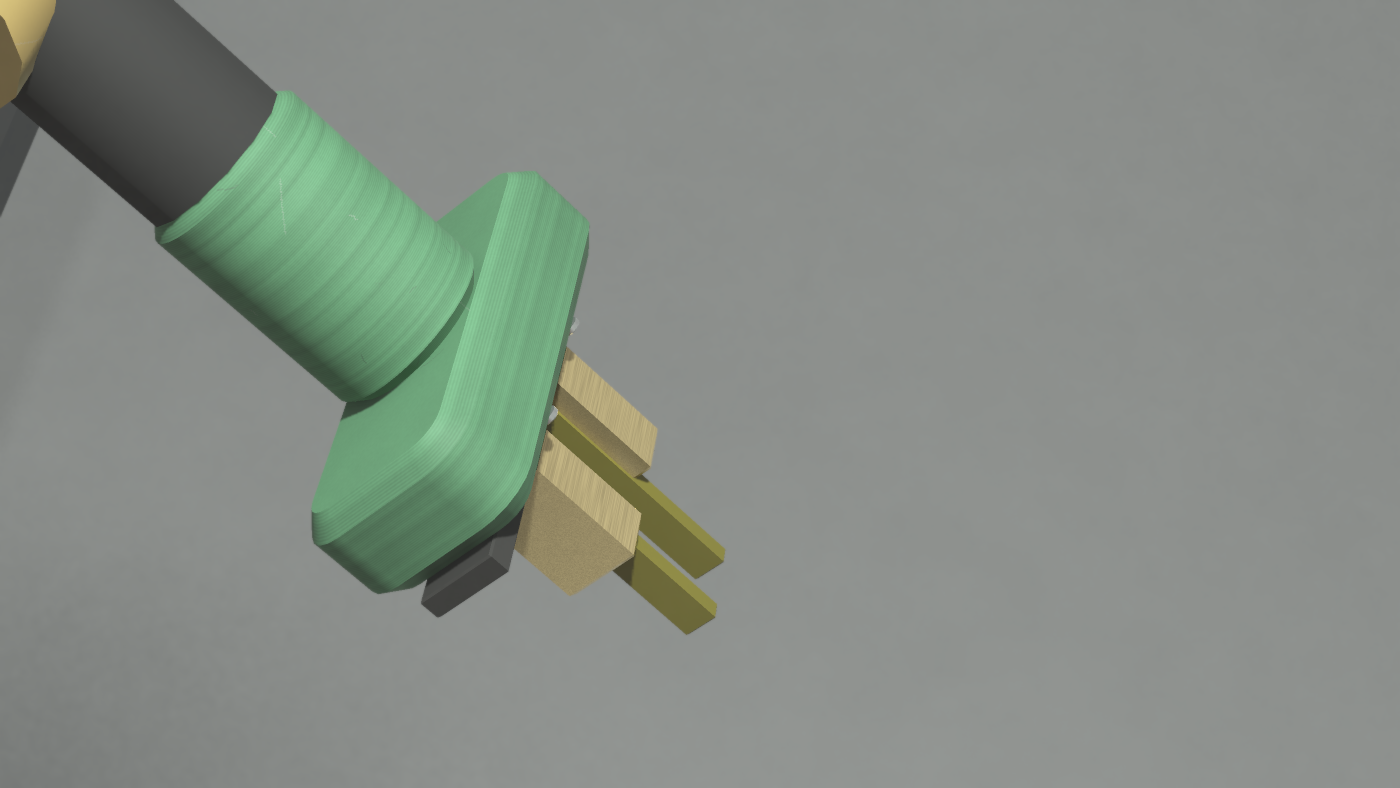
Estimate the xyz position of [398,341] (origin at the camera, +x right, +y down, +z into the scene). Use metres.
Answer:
(-0.066, -0.012, 0.595)

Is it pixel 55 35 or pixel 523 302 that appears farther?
pixel 523 302

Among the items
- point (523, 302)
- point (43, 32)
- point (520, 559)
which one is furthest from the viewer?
point (520, 559)

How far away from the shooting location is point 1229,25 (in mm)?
2503

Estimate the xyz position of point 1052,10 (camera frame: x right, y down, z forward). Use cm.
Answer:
(32.3, -35.2, 248.9)

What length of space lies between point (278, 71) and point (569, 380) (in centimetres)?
175.5

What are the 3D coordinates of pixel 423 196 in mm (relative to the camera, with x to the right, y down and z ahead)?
(-232, -165, 2274)

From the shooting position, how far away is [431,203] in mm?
2271

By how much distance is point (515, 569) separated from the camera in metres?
2.07

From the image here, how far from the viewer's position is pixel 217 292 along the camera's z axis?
1.959 feet

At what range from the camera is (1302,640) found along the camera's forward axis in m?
2.11

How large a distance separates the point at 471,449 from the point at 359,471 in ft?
0.10

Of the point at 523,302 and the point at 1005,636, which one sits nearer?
the point at 523,302

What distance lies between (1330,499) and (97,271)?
1.01m

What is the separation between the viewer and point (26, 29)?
0.55m

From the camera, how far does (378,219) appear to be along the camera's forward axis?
592 mm

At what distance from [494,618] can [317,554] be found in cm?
14.4

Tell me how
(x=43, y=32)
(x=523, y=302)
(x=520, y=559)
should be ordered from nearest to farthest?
(x=43, y=32), (x=523, y=302), (x=520, y=559)

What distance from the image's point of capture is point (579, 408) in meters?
0.64

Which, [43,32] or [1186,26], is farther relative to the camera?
[1186,26]

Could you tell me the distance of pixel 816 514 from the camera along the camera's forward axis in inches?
83.76

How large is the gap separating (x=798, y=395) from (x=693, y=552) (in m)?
1.54
